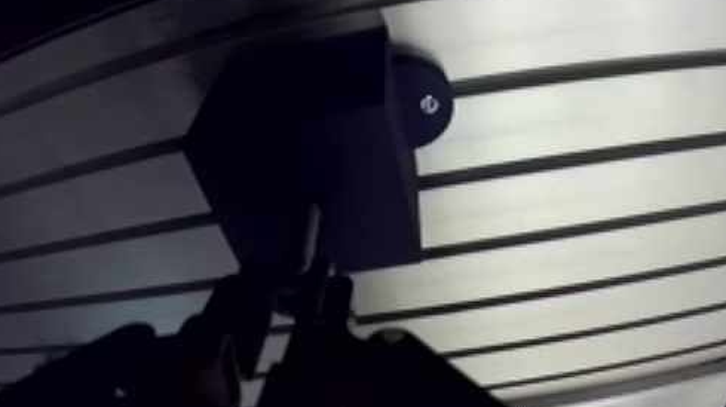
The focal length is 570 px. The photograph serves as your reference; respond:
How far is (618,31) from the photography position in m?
0.229

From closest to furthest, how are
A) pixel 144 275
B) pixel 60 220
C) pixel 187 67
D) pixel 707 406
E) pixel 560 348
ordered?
pixel 187 67, pixel 60 220, pixel 144 275, pixel 560 348, pixel 707 406

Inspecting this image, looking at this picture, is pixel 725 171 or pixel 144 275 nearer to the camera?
pixel 725 171

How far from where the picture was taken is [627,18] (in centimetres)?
22.5

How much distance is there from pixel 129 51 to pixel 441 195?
17.2 centimetres

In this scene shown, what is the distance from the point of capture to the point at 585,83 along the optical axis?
0.248 m

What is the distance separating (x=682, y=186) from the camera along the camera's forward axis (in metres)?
0.282

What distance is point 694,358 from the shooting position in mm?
387

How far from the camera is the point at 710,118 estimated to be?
0.830 feet

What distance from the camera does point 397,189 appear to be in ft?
0.671

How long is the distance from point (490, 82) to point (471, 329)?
174 mm

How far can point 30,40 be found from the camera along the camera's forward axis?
0.244 metres

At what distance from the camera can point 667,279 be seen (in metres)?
0.330

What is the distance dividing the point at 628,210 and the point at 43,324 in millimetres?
416

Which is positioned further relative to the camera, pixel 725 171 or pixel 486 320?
pixel 486 320

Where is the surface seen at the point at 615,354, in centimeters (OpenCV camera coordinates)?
(18.6, 11.1, 38.0)

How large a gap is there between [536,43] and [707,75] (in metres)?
0.093

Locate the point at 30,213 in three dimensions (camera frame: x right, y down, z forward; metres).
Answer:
(-0.207, 0.004, 0.311)

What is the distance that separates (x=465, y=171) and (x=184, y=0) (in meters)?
0.161

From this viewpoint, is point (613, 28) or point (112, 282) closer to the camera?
point (613, 28)

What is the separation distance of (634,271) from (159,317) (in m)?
0.314

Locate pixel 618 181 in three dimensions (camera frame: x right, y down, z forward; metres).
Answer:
(0.136, -0.012, 0.283)

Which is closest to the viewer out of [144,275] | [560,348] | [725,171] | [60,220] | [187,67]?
[187,67]
